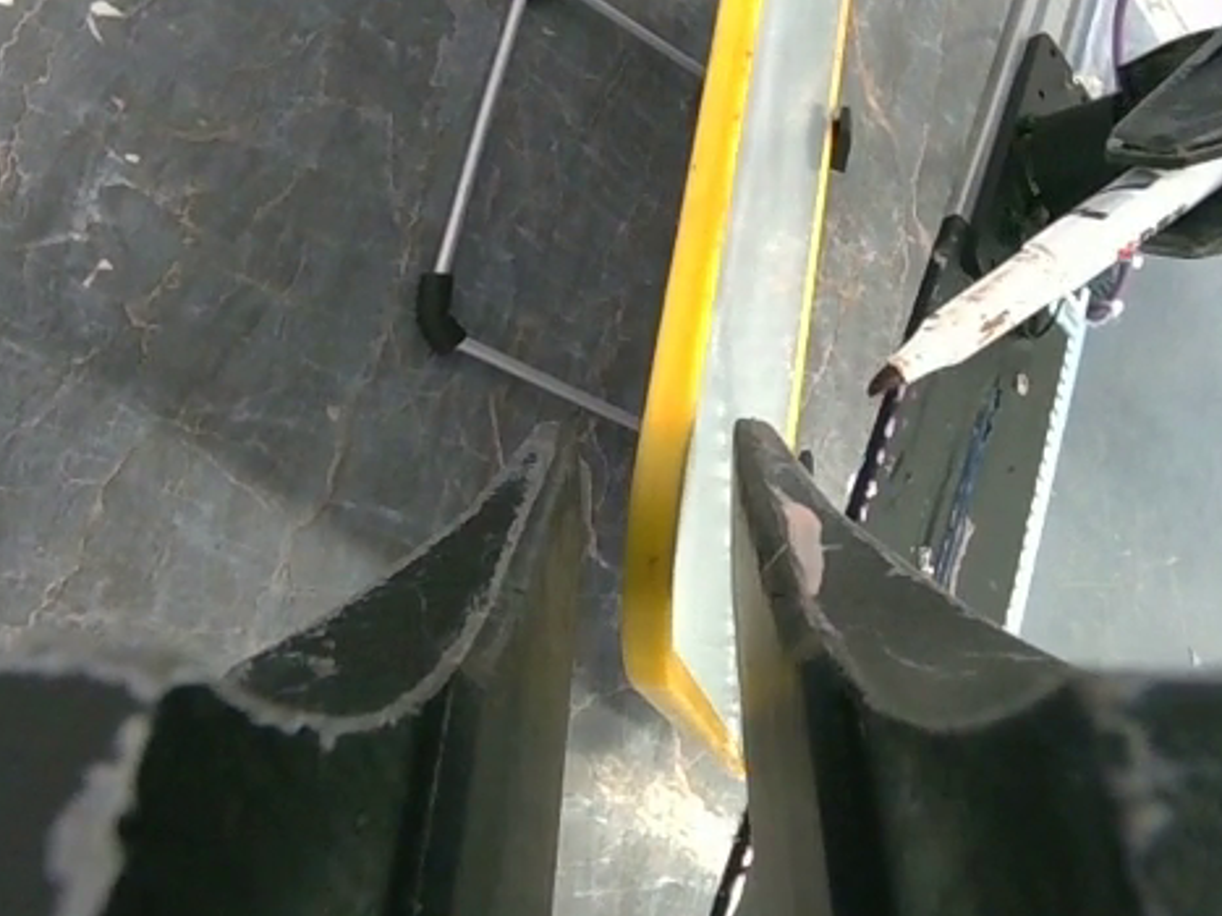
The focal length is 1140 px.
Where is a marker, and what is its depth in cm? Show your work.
Position in the image: (1123, 215)
Edges: (871, 393), (1194, 165)
Apparent size = sqrt((1194 - 871)**2 + (393 - 165)**2) = 395 px
True size ~ 5.9 cm
Depth = focal length * true size / apparent size = 1140 * 5.9 / 395 = 17.0 cm
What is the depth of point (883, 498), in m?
0.502
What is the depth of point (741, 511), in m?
0.117
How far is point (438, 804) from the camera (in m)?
0.061
